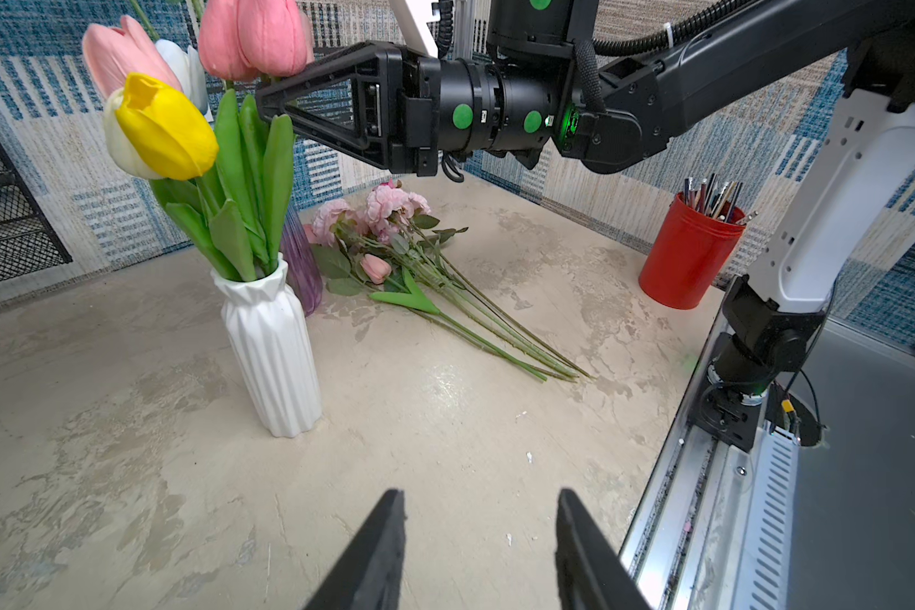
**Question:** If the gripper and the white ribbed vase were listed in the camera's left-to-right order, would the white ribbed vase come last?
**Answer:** no

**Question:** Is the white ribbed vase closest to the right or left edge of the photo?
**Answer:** left

